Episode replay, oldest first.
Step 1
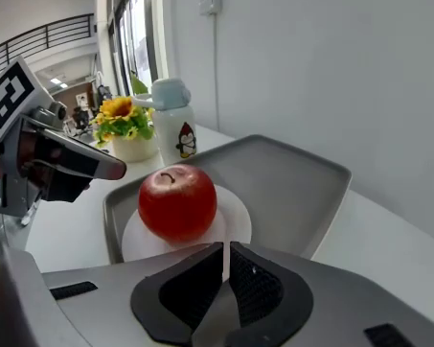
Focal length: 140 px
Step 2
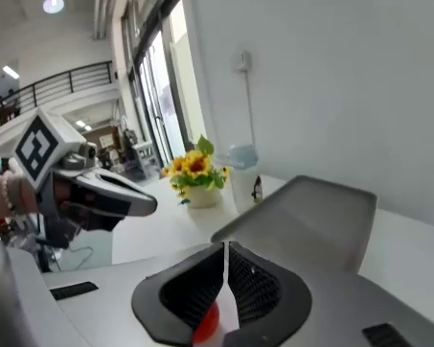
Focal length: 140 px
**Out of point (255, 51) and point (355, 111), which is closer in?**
Point (355, 111)

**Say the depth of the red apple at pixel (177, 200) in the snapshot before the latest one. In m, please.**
0.113 m

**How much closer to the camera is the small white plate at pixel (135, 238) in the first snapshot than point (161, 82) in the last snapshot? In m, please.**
1.772 m

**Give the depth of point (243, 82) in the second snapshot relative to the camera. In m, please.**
0.602 m

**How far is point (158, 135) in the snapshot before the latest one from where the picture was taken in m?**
0.271 m

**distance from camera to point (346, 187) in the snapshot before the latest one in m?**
0.184 m

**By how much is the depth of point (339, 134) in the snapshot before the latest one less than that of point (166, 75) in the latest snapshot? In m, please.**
1.286 m

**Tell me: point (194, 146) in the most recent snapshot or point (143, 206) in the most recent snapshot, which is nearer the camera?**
Point (143, 206) in the most recent snapshot

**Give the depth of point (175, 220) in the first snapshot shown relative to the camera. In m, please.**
0.113 m

